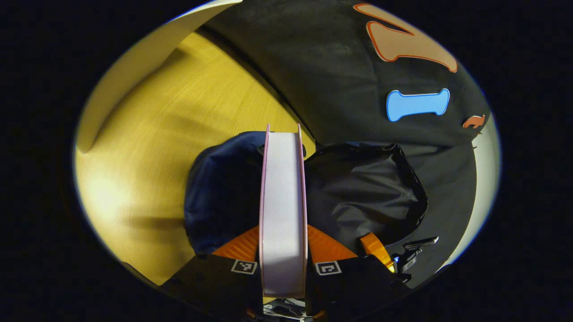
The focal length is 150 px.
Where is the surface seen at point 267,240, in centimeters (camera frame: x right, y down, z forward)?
(-1.4, 6.4, 9.0)

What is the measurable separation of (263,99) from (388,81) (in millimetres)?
350

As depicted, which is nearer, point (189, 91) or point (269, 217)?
point (269, 217)

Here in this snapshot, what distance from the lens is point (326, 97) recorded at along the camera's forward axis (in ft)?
1.22

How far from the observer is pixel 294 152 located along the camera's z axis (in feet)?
0.43

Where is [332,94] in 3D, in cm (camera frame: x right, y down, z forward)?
(13.1, -22.6, 35.3)

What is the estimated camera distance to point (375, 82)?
0.27 meters

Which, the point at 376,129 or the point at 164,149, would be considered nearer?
the point at 164,149

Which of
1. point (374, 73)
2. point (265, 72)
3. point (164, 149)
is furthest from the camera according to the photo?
point (265, 72)

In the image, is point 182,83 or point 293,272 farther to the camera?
point 182,83

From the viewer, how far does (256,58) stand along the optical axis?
261 millimetres

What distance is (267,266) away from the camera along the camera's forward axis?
0.257 feet

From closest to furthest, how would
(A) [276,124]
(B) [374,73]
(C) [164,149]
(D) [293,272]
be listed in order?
1. (D) [293,272]
2. (C) [164,149]
3. (B) [374,73]
4. (A) [276,124]

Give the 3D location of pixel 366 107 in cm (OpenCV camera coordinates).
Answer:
(25.4, -20.4, 37.0)

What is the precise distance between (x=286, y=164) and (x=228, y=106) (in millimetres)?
208

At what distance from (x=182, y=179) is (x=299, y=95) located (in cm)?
38.7

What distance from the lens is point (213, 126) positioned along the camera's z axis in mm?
215

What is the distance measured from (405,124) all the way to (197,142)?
643 mm

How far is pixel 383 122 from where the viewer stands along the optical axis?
0.42 metres

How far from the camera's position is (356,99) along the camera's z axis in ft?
1.15

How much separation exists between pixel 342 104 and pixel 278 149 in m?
0.37

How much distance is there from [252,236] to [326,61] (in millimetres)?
386

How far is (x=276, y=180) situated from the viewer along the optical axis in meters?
0.12
